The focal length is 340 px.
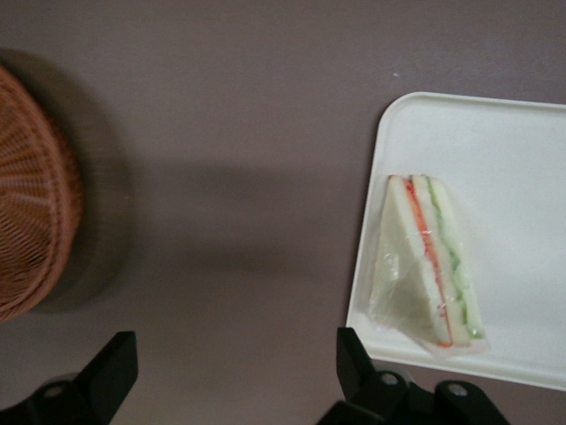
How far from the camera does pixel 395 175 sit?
324 mm

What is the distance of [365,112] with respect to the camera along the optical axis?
1.037ft

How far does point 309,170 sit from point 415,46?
142 mm

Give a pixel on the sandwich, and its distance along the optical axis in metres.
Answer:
(428, 261), 0.299 metres

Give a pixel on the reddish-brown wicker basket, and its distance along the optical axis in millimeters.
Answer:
(32, 222), 372 millimeters

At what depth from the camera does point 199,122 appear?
1.112 ft

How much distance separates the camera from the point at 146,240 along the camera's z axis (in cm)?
37.7

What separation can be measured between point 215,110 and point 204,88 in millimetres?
22

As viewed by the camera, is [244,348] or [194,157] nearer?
[194,157]

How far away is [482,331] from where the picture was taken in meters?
0.28

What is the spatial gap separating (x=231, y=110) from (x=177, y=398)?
1.155 ft

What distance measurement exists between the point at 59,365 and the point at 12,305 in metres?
0.13

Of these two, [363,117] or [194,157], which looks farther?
[194,157]

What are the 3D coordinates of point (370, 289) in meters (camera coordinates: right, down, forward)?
(0.088, 0.074, 0.353)

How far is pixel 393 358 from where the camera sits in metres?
0.37

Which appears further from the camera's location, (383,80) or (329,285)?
(329,285)

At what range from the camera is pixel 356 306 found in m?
0.36

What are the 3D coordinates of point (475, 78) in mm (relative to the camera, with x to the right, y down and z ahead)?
(165, -121, 297)

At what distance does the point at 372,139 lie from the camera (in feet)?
1.05

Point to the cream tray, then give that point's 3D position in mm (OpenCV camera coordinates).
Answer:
(513, 168), at (206, -44, 308)
